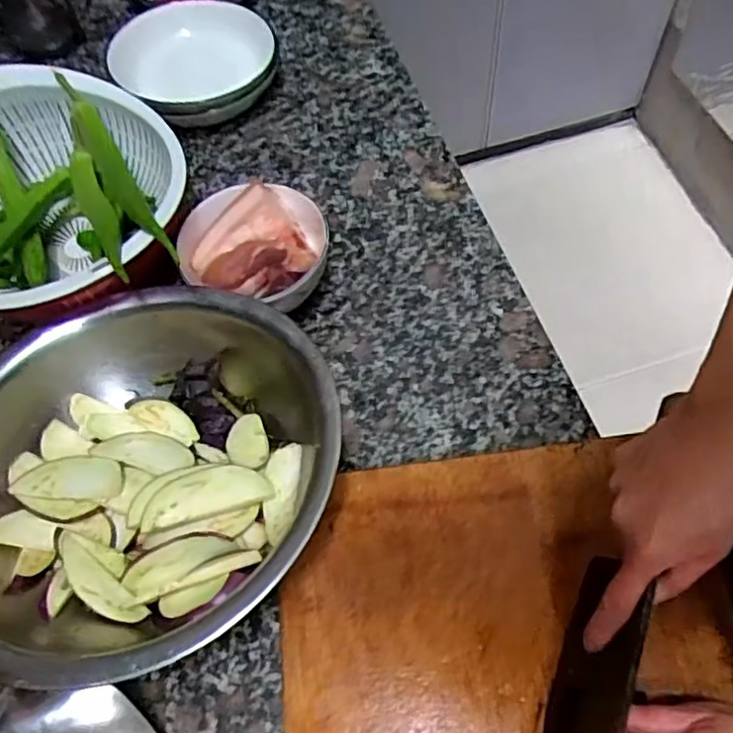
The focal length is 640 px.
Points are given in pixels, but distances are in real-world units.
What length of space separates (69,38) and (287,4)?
0.26 metres

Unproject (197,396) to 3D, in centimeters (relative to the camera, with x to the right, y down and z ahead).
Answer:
(-13.6, 2.4, 52.2)

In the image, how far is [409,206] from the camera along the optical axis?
0.62m

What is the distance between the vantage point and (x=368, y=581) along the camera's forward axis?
430 mm

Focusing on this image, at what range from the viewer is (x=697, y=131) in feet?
4.58

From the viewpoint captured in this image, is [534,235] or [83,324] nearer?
[83,324]

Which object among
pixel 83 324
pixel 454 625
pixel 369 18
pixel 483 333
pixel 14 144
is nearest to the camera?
pixel 454 625

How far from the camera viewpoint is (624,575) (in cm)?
33.7

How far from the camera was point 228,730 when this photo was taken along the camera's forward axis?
0.41 m

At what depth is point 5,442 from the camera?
1.555ft

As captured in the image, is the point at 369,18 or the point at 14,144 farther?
the point at 369,18

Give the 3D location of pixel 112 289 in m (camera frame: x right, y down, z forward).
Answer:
(-0.194, -0.059, 0.496)

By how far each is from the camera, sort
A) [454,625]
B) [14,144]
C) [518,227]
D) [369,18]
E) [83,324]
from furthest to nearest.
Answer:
[518,227], [369,18], [14,144], [83,324], [454,625]

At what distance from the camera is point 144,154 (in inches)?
23.59

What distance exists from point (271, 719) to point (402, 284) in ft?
1.17

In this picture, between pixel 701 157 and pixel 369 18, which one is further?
pixel 701 157

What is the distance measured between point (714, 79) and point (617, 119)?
0.30 meters

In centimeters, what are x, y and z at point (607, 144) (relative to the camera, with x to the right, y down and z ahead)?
(62.5, -57.3, 165.1)

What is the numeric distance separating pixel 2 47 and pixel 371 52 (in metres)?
0.44

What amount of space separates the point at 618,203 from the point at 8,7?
153.6 cm

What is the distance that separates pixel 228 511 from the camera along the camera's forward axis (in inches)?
17.41

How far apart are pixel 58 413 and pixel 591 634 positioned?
0.41m

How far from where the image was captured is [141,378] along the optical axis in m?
0.52
